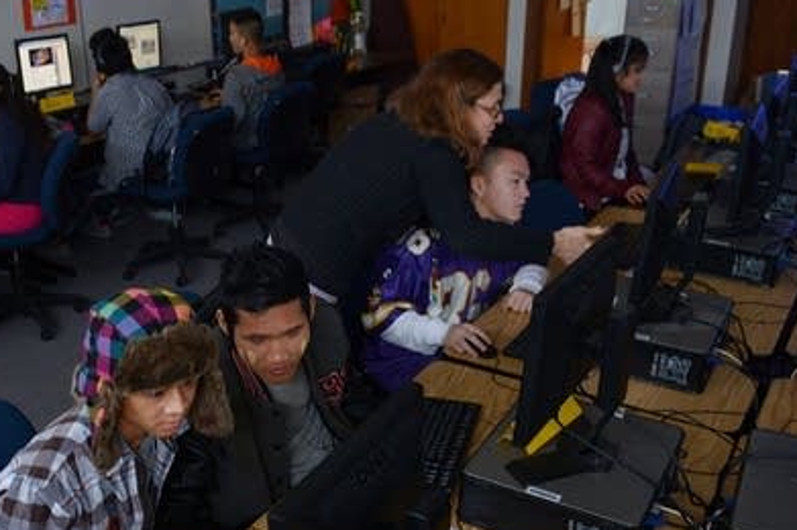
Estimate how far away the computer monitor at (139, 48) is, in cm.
541.4
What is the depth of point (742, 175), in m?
2.744
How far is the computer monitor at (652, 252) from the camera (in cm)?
187.8
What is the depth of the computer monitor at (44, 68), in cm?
491.8
